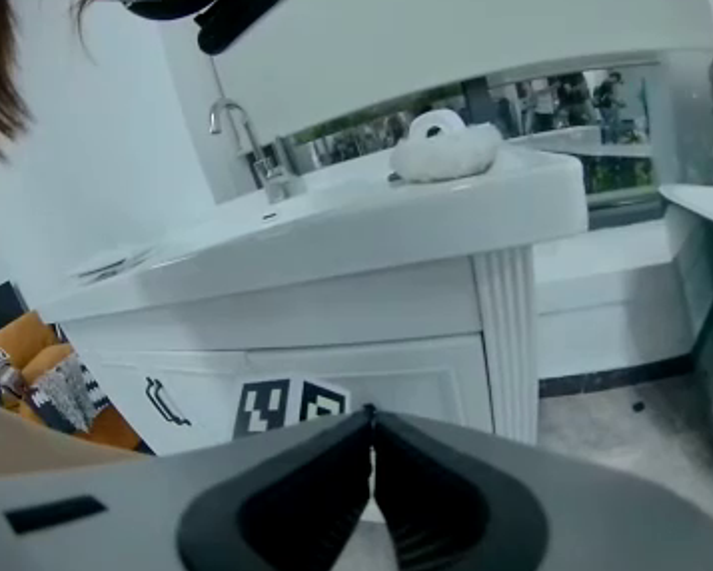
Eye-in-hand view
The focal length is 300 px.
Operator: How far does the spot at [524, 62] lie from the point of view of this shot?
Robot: 0.580 metres.
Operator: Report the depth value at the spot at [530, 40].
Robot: 0.547 metres.
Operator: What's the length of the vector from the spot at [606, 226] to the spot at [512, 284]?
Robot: 0.905 metres.
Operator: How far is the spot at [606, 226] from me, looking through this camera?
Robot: 0.794 metres.
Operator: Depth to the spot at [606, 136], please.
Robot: 0.997 metres.
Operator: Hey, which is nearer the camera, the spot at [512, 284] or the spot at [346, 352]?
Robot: The spot at [512, 284].
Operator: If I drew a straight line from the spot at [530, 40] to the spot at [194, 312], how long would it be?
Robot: 0.929 metres.
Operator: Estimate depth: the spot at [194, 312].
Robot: 0.367 metres.
